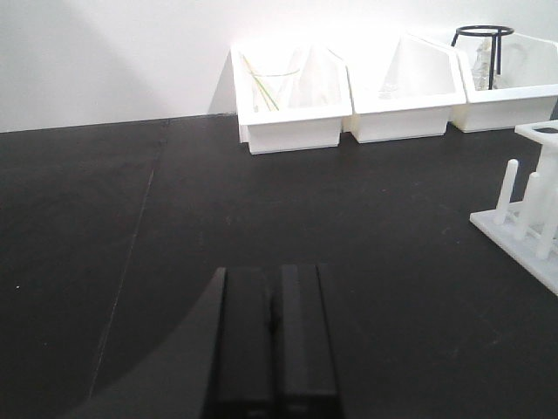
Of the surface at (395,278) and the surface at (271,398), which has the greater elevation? Of the surface at (395,278) and the surface at (271,398), the surface at (271,398) is higher.
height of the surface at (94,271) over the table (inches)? Relative to the table, the height of the surface at (94,271) is 0.0 inches.
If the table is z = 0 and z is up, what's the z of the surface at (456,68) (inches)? The surface at (456,68) is 3.7 inches above the table.
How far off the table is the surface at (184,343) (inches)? Measured up from the table, the surface at (184,343) is at 7.4 inches.
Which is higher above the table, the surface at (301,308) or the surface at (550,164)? Of the surface at (301,308) and the surface at (550,164), the surface at (301,308) is higher.
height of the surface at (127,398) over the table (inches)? The surface at (127,398) is 7.7 inches above the table.
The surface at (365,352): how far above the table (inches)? The surface at (365,352) is 7.3 inches above the table.
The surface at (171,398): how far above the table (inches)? Measured up from the table, the surface at (171,398) is at 7.7 inches.
